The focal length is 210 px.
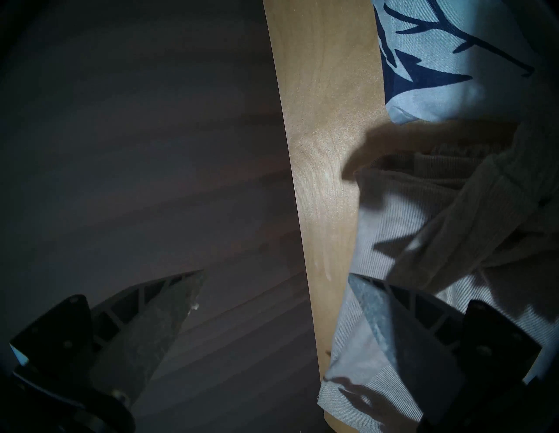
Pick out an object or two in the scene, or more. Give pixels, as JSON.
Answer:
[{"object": "grey pants", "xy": [393, 230]}]

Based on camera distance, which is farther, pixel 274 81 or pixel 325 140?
pixel 274 81

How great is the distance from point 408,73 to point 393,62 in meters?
0.01

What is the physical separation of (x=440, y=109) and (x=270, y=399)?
1.41 meters

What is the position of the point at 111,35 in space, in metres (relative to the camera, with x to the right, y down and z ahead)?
(-0.462, -0.503, 0.440)

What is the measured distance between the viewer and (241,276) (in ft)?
2.68

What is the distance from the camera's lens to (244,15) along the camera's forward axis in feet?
2.05

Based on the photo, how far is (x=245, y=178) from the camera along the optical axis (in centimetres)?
75.1

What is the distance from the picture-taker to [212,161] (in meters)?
0.68

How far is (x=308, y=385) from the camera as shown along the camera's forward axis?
1.16 meters

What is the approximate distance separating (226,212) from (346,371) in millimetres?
592

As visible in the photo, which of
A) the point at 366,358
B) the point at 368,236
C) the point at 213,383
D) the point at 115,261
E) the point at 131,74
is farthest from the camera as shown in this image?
the point at 213,383

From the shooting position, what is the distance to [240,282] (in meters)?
0.82

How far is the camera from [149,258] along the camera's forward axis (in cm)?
63.3

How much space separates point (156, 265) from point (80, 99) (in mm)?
526

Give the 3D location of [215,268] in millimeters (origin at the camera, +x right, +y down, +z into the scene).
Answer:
(-220, 193, 754)

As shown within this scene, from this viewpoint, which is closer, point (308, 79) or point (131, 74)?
point (308, 79)

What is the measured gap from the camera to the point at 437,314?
2.51 inches
